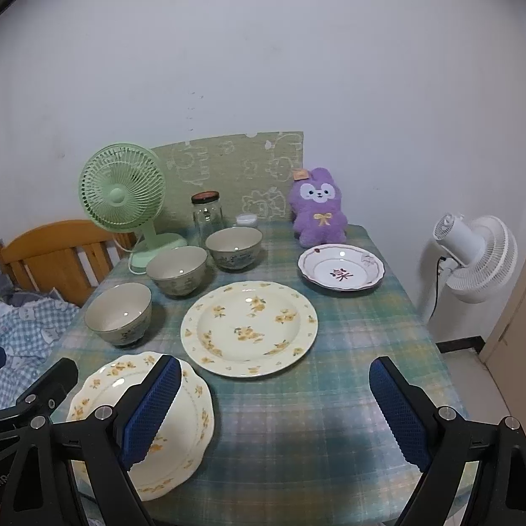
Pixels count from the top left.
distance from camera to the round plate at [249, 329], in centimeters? That's 40.6 cm.
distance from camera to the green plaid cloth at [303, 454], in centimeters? That's 24.4 cm.
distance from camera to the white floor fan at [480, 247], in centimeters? That's 56.1 cm.
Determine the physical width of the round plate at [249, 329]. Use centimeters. Roughly 20.2 cm.
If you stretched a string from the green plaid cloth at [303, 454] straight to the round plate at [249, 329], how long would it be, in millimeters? The distance is about 213 mm.
